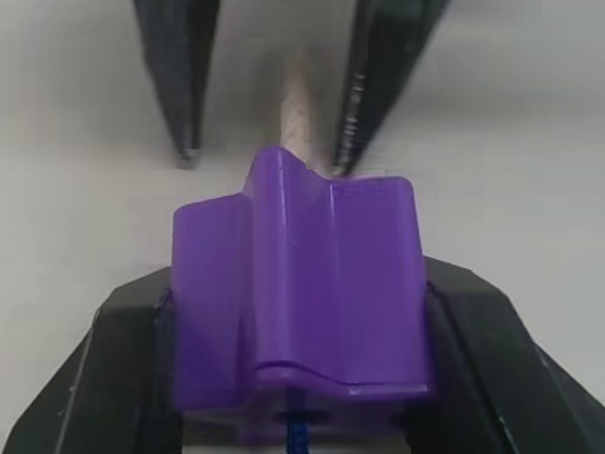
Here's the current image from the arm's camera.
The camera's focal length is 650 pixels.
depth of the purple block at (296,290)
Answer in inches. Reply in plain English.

2.9 in or so.

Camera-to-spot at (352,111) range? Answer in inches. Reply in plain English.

Estimated at 4.2 in.

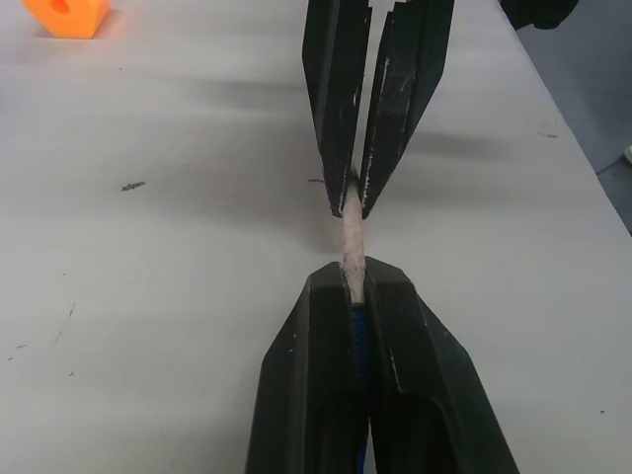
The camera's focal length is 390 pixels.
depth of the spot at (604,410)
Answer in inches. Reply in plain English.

3.7 in or so.

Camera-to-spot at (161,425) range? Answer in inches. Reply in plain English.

Estimated at 3.5 in.

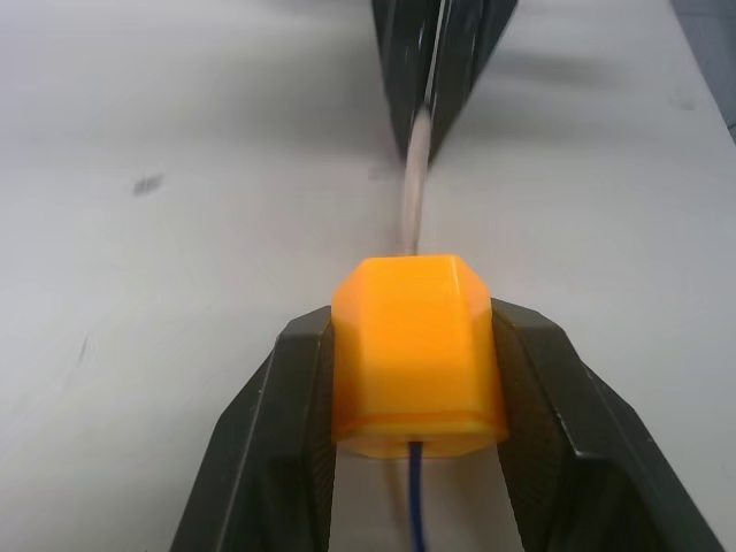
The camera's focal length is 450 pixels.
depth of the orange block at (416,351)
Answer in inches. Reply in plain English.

3.0 in or so.

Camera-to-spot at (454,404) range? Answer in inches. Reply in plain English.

Estimated at 2.8 in.

